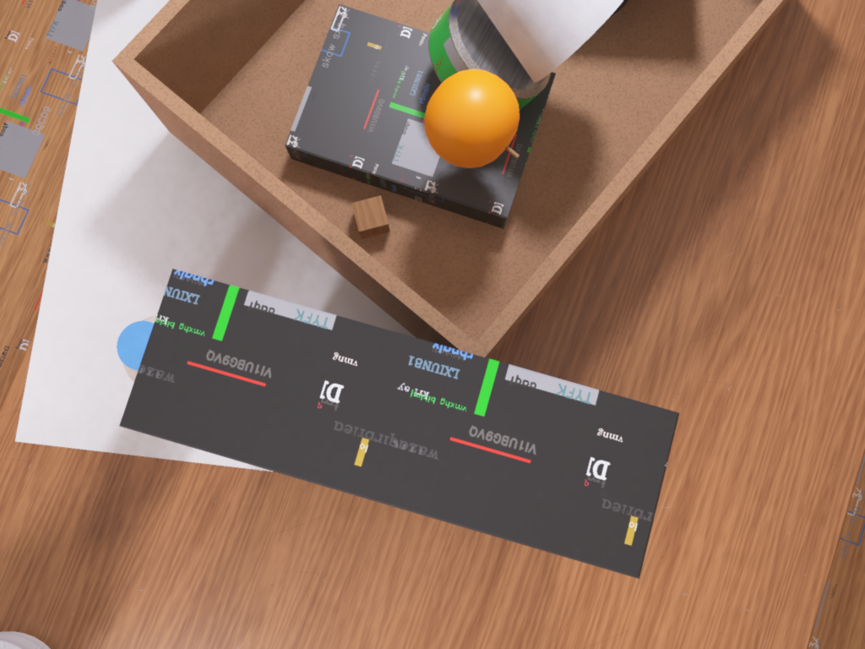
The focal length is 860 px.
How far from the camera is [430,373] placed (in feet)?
1.067

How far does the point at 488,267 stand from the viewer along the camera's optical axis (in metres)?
0.643

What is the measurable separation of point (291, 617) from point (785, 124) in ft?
1.708

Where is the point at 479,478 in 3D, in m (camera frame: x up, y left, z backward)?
(-0.057, -0.017, -0.319)

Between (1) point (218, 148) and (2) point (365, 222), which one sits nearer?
(1) point (218, 148)

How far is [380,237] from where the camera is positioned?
646mm

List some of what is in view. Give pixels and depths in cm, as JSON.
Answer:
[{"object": "box", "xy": [403, 422], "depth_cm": 32.2}]

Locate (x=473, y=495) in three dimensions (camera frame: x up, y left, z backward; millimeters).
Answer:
(-63, -15, -318)

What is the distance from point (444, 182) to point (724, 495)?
0.994 ft

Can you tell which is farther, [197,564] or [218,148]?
[197,564]

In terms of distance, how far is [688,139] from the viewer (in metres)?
0.661

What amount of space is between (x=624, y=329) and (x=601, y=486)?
334mm

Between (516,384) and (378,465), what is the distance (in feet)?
0.196

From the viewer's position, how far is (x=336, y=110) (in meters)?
0.631

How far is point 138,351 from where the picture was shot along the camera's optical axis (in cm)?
51.4

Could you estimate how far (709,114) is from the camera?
0.664m

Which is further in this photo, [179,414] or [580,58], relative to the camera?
[580,58]

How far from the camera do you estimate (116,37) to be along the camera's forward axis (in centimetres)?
67.4
